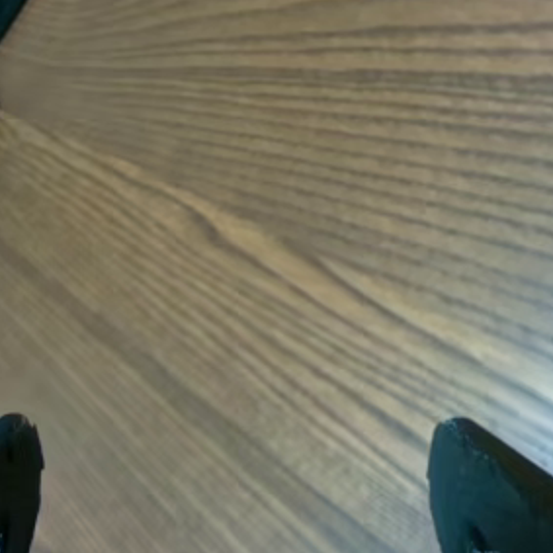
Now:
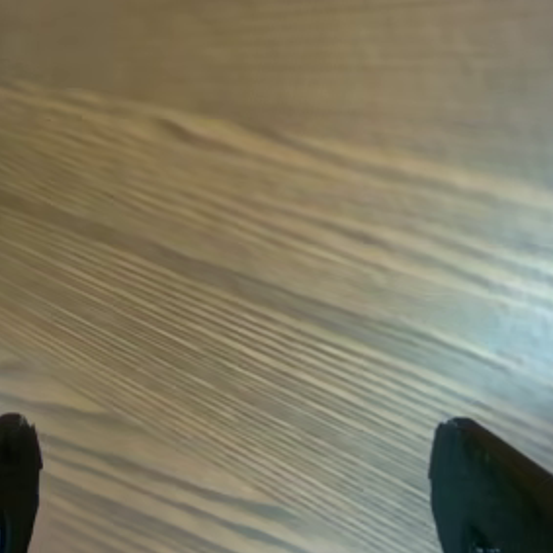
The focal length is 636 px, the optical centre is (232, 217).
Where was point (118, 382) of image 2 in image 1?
[79, 521]
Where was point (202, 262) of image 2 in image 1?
[201, 402]
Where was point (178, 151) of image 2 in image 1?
[205, 256]
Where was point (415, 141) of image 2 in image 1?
[492, 316]
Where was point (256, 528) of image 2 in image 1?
out of view
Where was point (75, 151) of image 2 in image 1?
[100, 229]
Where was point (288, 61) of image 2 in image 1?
[350, 175]
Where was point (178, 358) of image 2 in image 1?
[149, 516]
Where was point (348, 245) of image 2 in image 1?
[379, 435]
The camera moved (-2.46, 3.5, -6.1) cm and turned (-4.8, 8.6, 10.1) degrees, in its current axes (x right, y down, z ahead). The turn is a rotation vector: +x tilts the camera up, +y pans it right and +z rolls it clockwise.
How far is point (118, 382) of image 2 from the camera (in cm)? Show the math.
Match in image 1: (79, 521)
Lens distortion: small
With the camera's turn undone = (79, 521) rotated by (4.8, -8.6, -10.1) degrees = (35, 499)
Disparity in y = 499 - 382 = 117 px
Pixels from centre = 499 - 217 = 282 px
Depth = (focal length * move down - pixels from centre * move ahead) / disparity = (636 * 3.5 - 282 * (-6.1)) / 117 = (2226 - (-1720.2)) / 117 = 3946.2 / 117 = 33.7 cm
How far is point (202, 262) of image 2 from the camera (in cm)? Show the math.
Match in image 1: (201, 402)
Lens distortion: small
With the camera's turn undone = (201, 402) rotated by (4.8, -8.6, -10.1) degrees = (134, 359)
Disparity in y = 359 - 262 = 97 px
Pixels from centre = 359 - 217 = 142 px
Depth = (focal length * move down - pixels from centre * move ahead) / disparity = (636 * 3.5 - 142 * (-6.1)) / 97 = (2226 - (-866.2)) / 97 = 3092.2 / 97 = 31.9 cm
